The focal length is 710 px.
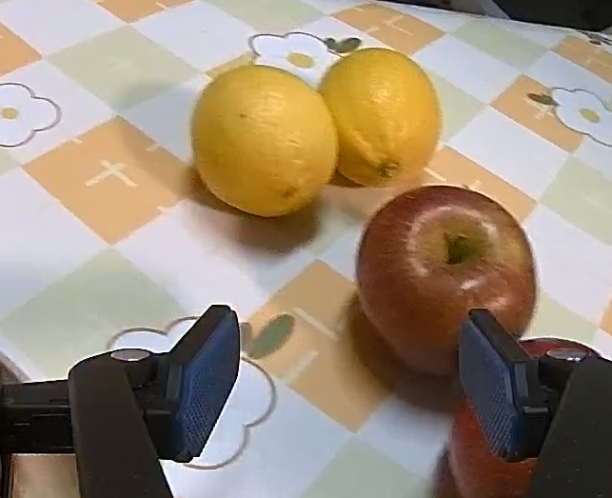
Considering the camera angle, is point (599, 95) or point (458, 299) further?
point (599, 95)

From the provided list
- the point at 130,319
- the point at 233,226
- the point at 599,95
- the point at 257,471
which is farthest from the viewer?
the point at 599,95

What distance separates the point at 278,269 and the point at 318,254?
0.019 meters

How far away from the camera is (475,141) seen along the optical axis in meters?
0.360

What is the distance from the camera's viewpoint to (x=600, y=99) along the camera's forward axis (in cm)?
42.8

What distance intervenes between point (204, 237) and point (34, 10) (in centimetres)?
17.3

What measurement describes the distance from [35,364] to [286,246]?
11.0 cm

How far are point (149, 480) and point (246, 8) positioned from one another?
0.361 metres

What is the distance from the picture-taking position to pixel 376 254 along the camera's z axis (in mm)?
235

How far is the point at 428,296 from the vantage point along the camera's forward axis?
224mm

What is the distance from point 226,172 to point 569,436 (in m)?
0.194

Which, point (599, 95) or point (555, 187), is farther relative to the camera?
point (599, 95)

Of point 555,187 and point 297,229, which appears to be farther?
point 555,187

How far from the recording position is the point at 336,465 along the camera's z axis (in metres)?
0.226

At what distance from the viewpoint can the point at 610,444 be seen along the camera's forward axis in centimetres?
7.9

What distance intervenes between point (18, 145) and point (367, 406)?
0.174m

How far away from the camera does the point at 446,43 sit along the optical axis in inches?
16.79

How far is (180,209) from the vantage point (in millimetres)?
281

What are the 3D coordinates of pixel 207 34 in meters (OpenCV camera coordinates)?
(-0.053, -0.113, 0.367)

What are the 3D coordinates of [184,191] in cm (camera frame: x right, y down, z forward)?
(-5.0, -2.3, 28.8)

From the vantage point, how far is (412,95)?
0.288 metres

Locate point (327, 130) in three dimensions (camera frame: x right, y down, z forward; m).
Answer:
(0.008, -0.044, 0.266)

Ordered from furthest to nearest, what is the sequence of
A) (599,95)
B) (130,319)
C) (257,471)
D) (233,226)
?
(599,95)
(233,226)
(130,319)
(257,471)
